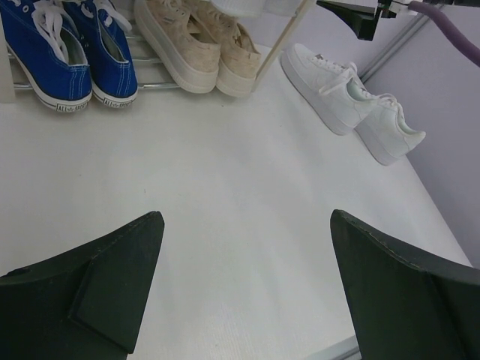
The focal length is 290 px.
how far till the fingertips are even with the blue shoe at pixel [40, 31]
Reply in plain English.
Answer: In the gripper's forward direction, the gap from the tips to the blue shoe at pixel [40, 31] measures 289 mm.
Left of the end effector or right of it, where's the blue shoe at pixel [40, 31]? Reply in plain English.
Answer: To line up with the blue shoe at pixel [40, 31], the gripper must shift left.
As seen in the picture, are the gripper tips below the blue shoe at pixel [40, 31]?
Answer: Yes.
